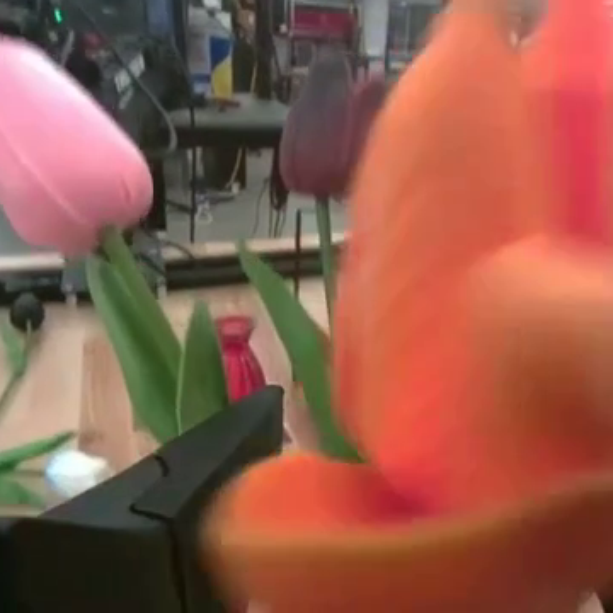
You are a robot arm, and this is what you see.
The gripper's vertical error to the orange tulip at (x=515, y=307), expressed in its own frame, is 3 cm up.
The orange tulip at (x=515, y=307) appears at a camera distance of 6 cm.
